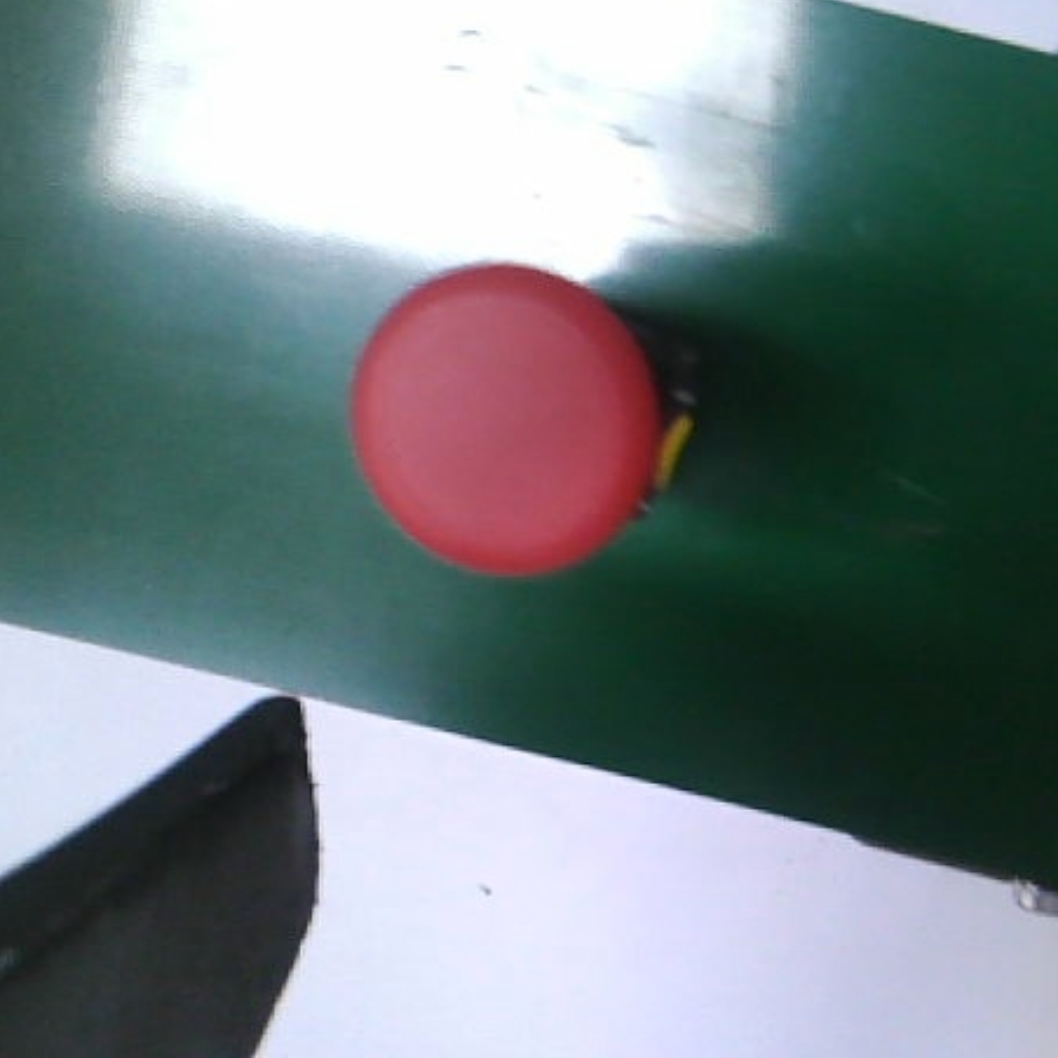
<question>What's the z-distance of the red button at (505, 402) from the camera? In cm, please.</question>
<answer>~13.0cm</answer>
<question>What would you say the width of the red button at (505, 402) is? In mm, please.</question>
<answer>~35mm</answer>
